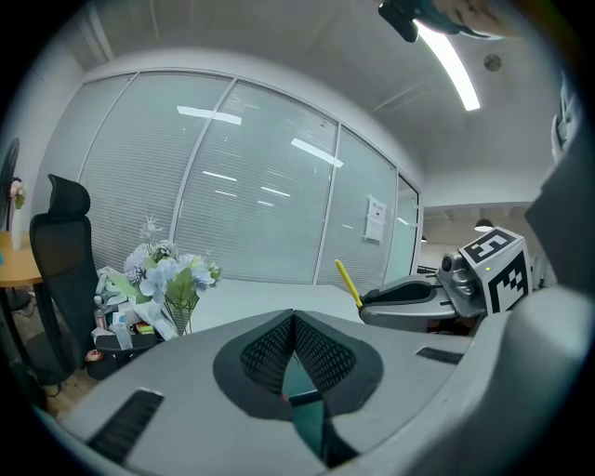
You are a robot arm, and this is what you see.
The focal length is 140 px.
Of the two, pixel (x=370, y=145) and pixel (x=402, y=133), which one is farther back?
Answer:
pixel (x=402, y=133)
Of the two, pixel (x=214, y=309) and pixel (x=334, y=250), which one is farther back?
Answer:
pixel (x=334, y=250)
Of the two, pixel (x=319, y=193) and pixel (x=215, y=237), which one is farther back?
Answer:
pixel (x=319, y=193)
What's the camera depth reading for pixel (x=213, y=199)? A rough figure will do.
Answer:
0.84m
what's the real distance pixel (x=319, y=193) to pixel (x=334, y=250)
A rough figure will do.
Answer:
0.53m
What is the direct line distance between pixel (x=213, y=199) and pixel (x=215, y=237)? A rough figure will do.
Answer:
0.26m
